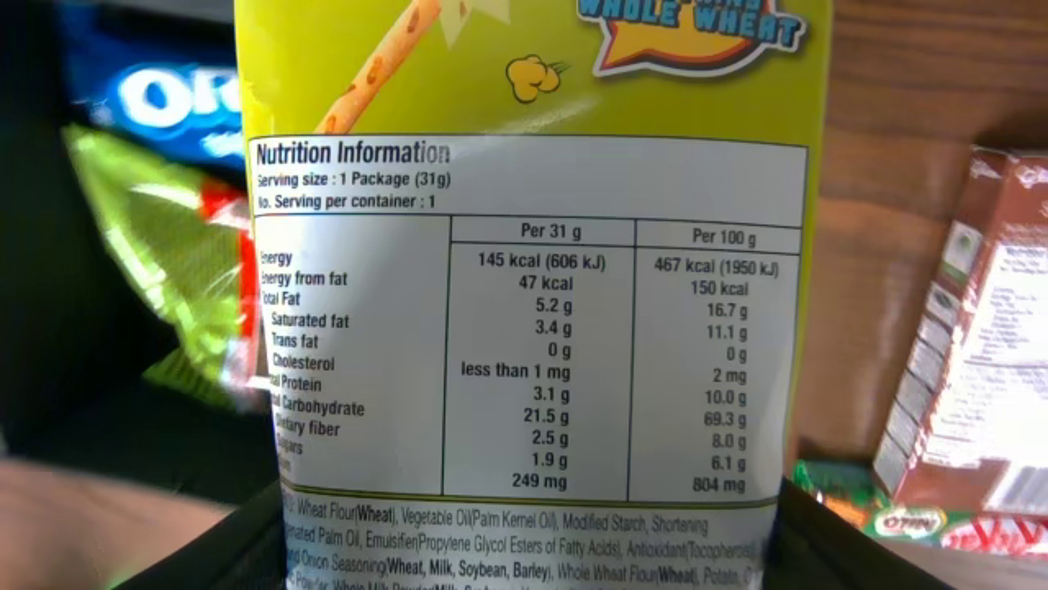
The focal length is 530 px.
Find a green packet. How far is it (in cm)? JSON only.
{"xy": [172, 220], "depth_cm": 21.1}
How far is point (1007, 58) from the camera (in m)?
0.182
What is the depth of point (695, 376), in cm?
6.5
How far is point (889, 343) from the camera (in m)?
0.227
